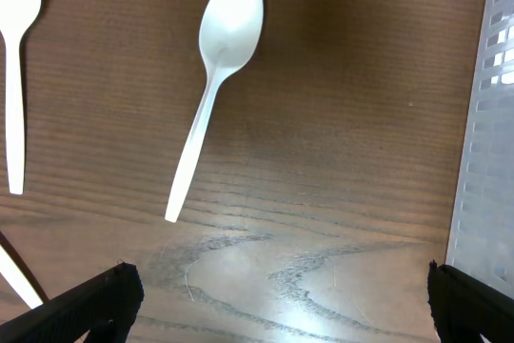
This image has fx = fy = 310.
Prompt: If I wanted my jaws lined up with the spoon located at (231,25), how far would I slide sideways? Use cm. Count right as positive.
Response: -3.1

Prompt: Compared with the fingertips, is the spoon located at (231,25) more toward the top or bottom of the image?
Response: top

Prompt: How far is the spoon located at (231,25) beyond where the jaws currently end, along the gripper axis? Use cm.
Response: 14.9

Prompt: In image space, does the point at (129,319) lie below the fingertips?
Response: yes

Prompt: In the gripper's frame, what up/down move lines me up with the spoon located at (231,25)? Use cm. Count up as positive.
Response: 7.0

